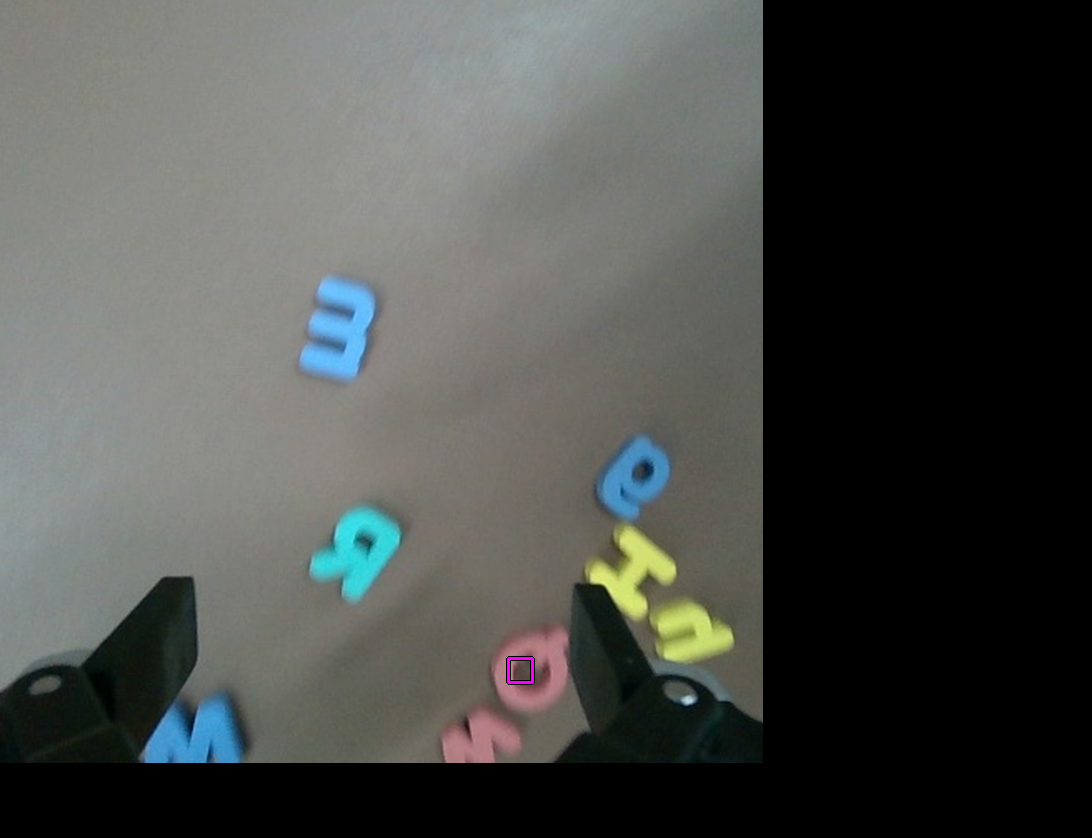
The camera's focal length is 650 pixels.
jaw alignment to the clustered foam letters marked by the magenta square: Right by 5.3 centimeters, then down by 8.2 centimeters
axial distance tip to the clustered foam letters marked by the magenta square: 11.6 centimeters
